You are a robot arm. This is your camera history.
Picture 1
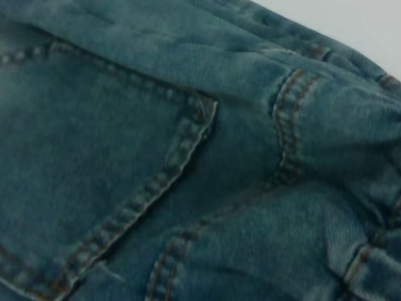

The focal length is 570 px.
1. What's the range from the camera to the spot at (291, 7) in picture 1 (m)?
0.304 m.
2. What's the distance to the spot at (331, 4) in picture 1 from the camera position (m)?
0.301 m.
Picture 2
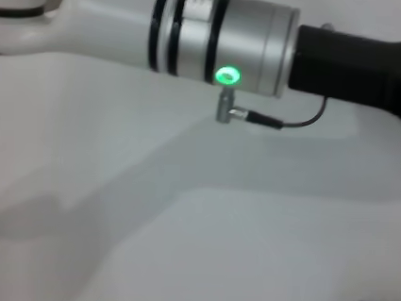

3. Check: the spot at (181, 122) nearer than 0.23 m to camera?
No.
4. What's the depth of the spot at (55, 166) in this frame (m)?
0.523 m.
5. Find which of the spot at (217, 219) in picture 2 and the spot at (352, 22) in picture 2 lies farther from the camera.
The spot at (352, 22) in picture 2.
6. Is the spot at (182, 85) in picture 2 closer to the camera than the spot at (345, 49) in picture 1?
No.
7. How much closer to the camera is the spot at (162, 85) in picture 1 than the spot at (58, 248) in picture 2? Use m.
0.182 m.
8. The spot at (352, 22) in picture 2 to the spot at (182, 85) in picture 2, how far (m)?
0.172 m.
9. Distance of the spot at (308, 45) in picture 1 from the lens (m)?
0.283 m.
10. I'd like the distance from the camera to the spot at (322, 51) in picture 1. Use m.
0.278 m.
